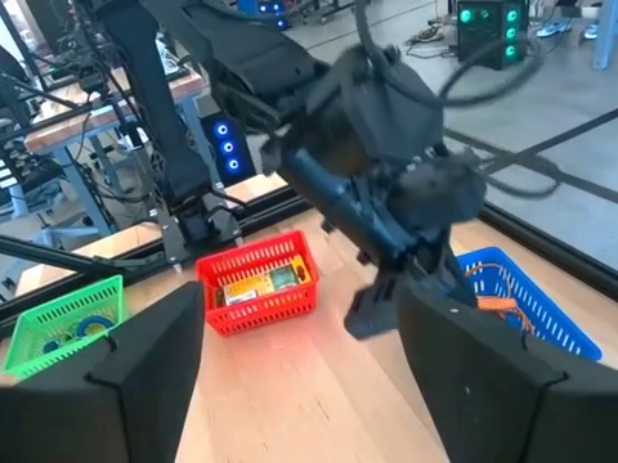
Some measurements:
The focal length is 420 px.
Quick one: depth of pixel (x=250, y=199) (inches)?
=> Around 29.3 inches.
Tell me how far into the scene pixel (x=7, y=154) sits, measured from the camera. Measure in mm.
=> Maybe 1662 millimeters.
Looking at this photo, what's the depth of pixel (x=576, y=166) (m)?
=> I'd say 2.096 meters.
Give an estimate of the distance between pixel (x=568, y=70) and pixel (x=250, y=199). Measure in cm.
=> About 307.0 centimeters.
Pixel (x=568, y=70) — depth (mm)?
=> 2973 millimeters or so.
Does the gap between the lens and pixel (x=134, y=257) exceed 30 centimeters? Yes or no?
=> yes
